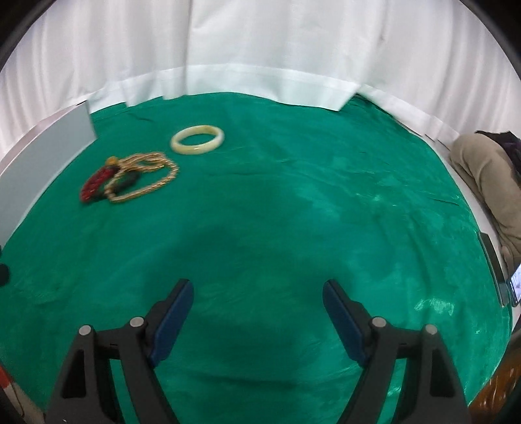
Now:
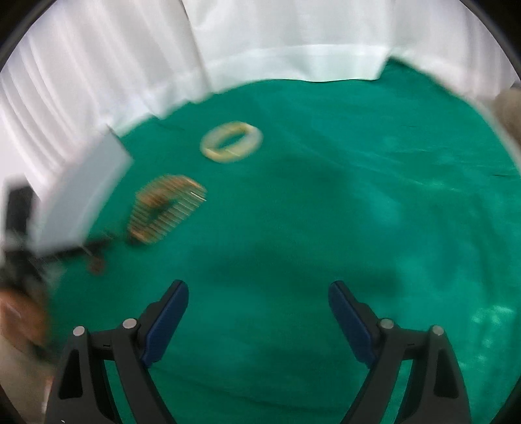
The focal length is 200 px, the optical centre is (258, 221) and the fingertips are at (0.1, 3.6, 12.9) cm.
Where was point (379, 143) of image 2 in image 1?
[332, 161]
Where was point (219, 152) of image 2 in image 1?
[184, 145]
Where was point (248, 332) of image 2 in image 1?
[206, 309]
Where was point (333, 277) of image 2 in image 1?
[285, 264]
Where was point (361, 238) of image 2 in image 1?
[309, 234]
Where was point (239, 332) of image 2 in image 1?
[197, 309]
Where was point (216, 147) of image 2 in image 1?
[181, 140]
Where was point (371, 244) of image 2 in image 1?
[318, 240]
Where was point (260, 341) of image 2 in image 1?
[218, 319]
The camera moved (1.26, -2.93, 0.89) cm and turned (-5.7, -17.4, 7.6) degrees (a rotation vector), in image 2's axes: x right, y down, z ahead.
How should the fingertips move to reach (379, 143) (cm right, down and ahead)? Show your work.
Match in image 1: (332, 161)
Lens distortion: too large to triangulate
Depth ≈ 19.6 cm
Right of the camera ≈ 14.8 cm
Down from the camera ≈ -9.5 cm
Offset = (right, down, depth) − fingertips = (14.8, -9.5, 19.6) − (0.1, 3.6, 12.9) = (14.7, -13.1, 6.7) cm
Between the fingers? no
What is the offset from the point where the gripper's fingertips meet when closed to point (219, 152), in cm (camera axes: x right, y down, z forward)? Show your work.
Match in image 1: (184, 145)
Lens distortion: too large to triangulate
Depth ≈ 25.2 cm
Right of the camera ≈ -5.1 cm
Down from the camera ≈ -9.2 cm
Offset = (right, down, depth) − fingertips = (-5.1, -9.2, 25.2) − (0.1, 3.6, 12.9) = (-5.2, -12.8, 12.3) cm
Between the fingers? no
